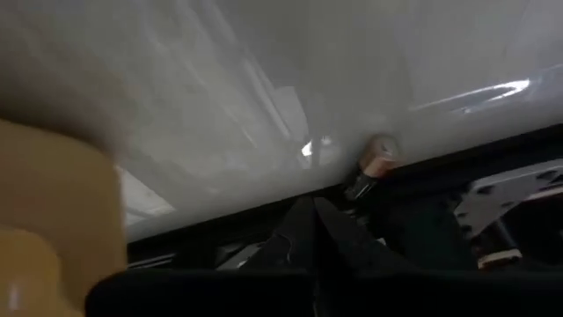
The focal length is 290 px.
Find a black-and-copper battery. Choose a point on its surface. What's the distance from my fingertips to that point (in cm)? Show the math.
Where the fingertips would meet: at (311, 208), depth ≈ 10.9 cm
Black-and-copper battery: at (378, 161), depth ≈ 13.3 cm
Forward = object depth - fingertip depth = 13.3 - 10.9 = 2.4 cm
Right of the fingertips ≈ 3.4 cm
Down from the fingertips ≈ -1.8 cm
Total distance = sqrt(forward^2 + right^2 + down^2) = sqrt(2.4^2 + 3.4^2 + (-1.8)^2) = 4.5 cm
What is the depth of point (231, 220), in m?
0.18
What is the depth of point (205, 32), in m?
0.07
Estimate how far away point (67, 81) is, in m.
0.08
